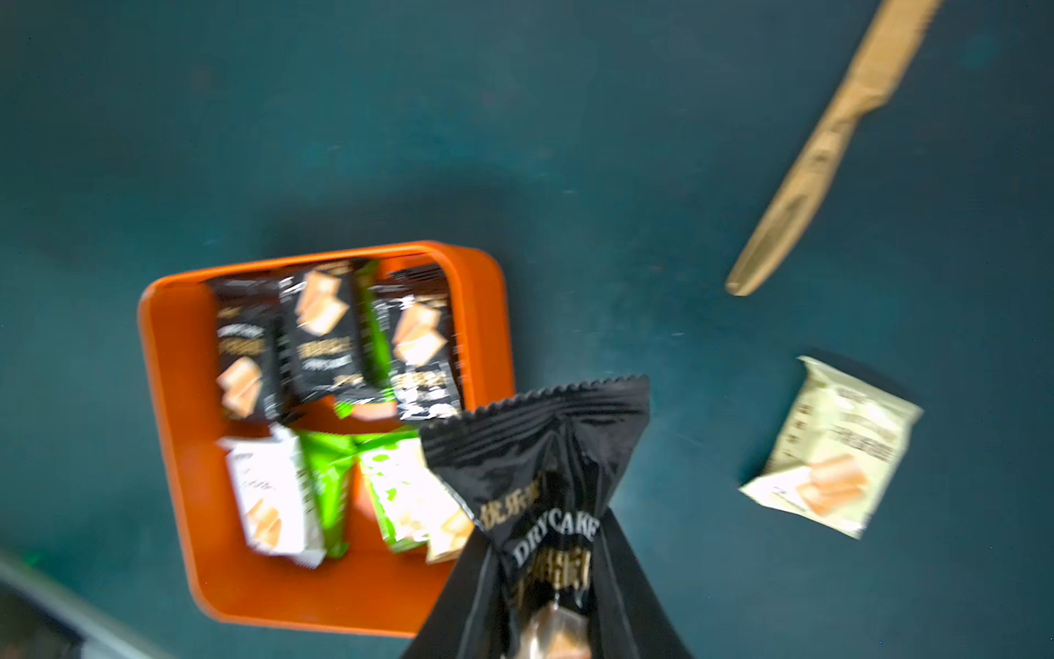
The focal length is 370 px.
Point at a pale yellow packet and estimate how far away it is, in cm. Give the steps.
Pixel: (843, 437)
Edges: (802, 515), (862, 381)
Apparent size = sqrt((862 - 802)^2 + (515 - 381)^2) = 147 px
Actual size ≈ 7.0 cm
Depth = focal length * actual size / apparent size = 370 * 7.0 / 147 = 17.6 cm
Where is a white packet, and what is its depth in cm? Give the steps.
Pixel: (265, 463)
Edges: (258, 438), (292, 560)
Apparent size = sqrt((292 - 258)^2 + (560 - 438)^2) = 127 px
Actual size ≈ 7.6 cm
Depth = focal length * actual size / apparent size = 370 * 7.6 / 127 = 22.1 cm
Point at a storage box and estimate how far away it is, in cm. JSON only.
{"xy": [371, 591], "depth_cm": 22.0}
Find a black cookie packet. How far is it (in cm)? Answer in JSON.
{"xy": [250, 380], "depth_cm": 22.0}
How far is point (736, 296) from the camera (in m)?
0.201
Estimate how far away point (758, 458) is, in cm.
20.6
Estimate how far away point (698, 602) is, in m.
0.219
